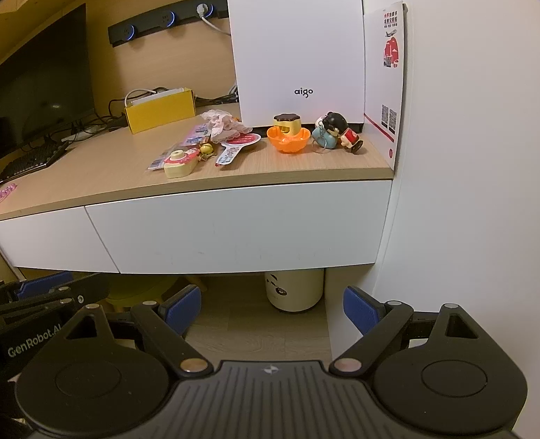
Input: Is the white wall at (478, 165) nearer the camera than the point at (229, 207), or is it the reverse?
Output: The white wall at (478, 165), it seems.
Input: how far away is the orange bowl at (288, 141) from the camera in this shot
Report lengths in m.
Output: I'd say 0.363 m.
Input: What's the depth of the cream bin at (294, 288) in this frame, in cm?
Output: Roughly 98.5 cm.
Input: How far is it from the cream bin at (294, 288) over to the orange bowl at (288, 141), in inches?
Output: Straight line: 28.8 in.
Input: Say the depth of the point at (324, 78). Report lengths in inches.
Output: 15.0 in from the camera.
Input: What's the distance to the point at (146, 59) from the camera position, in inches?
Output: About 26.8 in from the camera.
